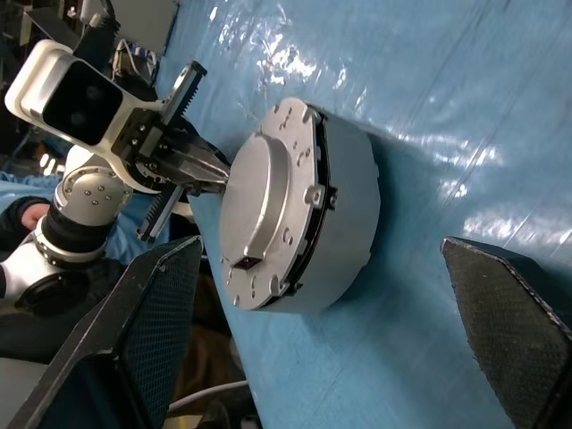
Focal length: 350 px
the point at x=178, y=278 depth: 8.3 centimeters.
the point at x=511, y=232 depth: 10.2 centimeters.
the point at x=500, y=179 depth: 10.8 centimeters.
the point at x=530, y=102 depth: 10.5 centimeters.
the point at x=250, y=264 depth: 14.0 centimeters.
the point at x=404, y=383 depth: 12.2 centimeters.
